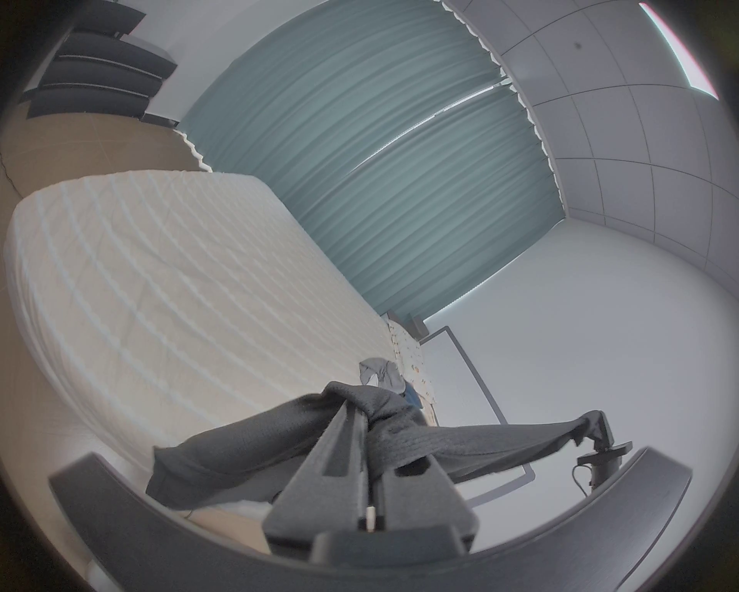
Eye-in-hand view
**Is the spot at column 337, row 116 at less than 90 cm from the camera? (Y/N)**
N

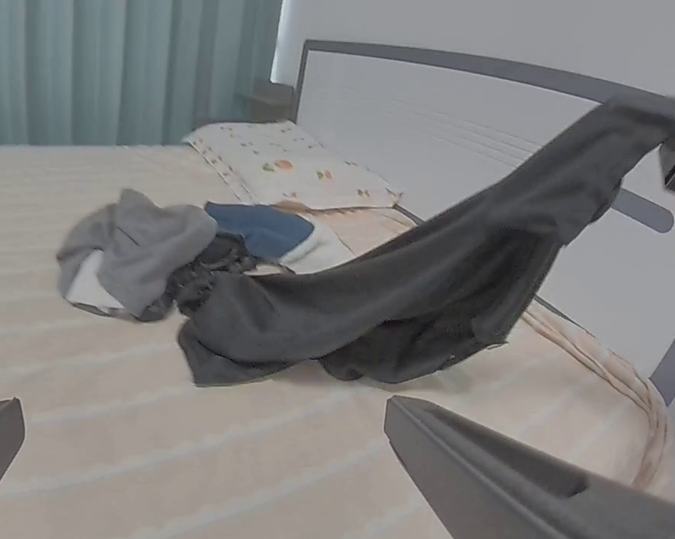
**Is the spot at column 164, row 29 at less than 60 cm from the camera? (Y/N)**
N

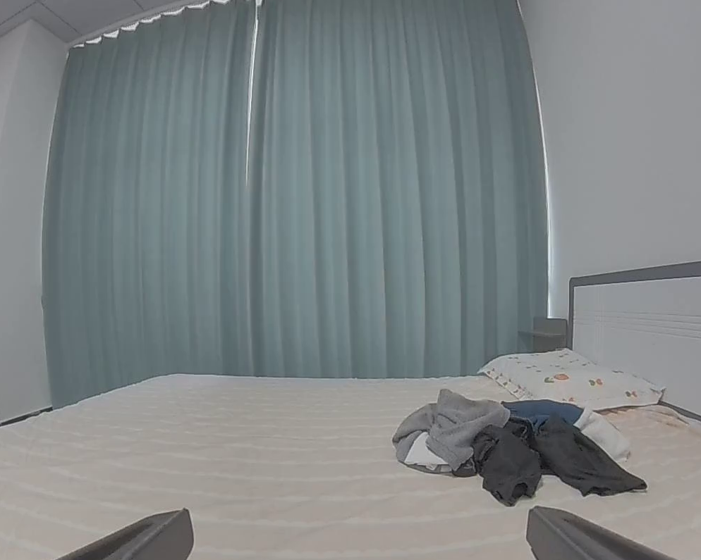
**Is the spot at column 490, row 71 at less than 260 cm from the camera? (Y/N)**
Y

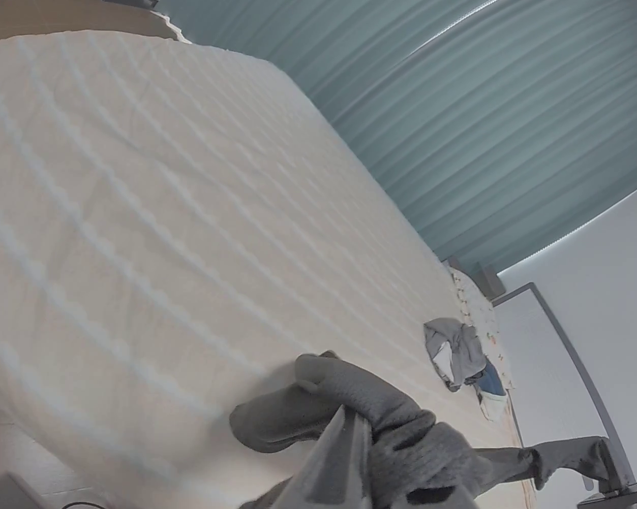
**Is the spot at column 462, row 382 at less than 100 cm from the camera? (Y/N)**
Y

